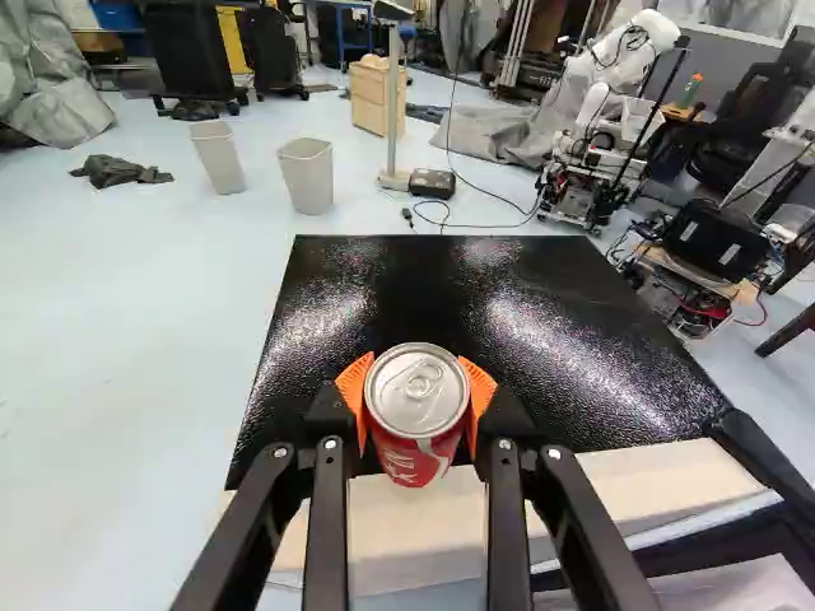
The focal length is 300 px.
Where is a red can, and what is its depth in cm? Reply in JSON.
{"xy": [417, 385], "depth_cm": 16.8}
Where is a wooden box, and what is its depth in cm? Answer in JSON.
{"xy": [369, 73], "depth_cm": 279.6}
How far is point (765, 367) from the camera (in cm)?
142.5
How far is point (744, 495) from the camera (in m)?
0.243
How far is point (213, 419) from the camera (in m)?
1.037
